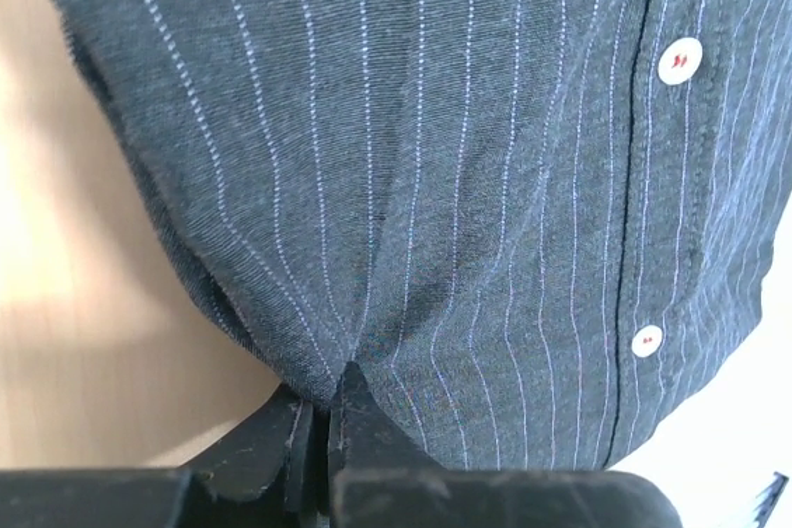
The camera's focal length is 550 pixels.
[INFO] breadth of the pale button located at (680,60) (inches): 0.6
